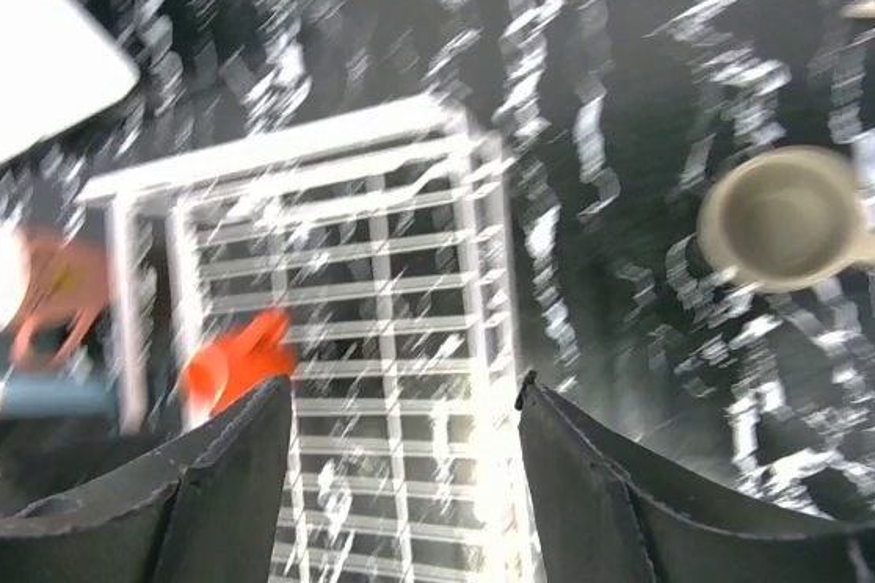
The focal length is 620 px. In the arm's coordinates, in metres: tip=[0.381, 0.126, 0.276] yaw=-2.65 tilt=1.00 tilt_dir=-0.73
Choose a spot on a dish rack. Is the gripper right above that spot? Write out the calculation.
Dish rack: at (359, 221)
Where the gripper would land: (603, 358)
Gap right in the image ≈ -0.174 m
Gap up in the image ≈ 0.101 m
Image right, in the arm's axes = (cos(yaw), sin(yaw)) = (cos(-2.65), sin(-2.65)) = (-0.882, -0.472)
Image up, in the arm's axes = (-sin(yaw), cos(yaw)) = (0.472, -0.882)
Move = gap right × image right + gap up × image up = -0.174 × (-0.882, -0.472) + 0.101 × (0.472, -0.882) = (0.201, -0.007) m
Goal = tip + move = (0.381, 0.126) + (0.201, -0.007) = (0.582, 0.119) m
Distance to move = √(0.201² + (-0.007)²) = 0.201 m
Lined up (within 0.02 m)? 0.201 ≥ 0.02, so no
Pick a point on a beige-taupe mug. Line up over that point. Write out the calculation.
Beige-taupe mug: at (781, 228)
Where the gripper would land: (603, 358)
Gap right in the image ≈ 0.098 m
Gap up in the image ≈ 0.070 m
Image right, in the arm's axes = (cos(yaw), sin(yaw)) = (cos(-2.65), sin(-2.65)) = (-0.882, -0.472)
Image up, in the arm's axes = (-sin(yaw), cos(yaw)) = (0.472, -0.882)
Move = gap right × image right + gap up × image up = 0.098 × (-0.882, -0.472) + 0.070 × (0.472, -0.882) = (-0.053, -0.108) m
Goal = tip + move = (0.381, 0.126) + (-0.053, -0.108) = (0.328, 0.018) m
Distance to move = √((-0.053)² + (-0.108)²) = 0.120 m
Lined up to begin with (within 0.02 m)? 0.120 ≥ 0.02, so no
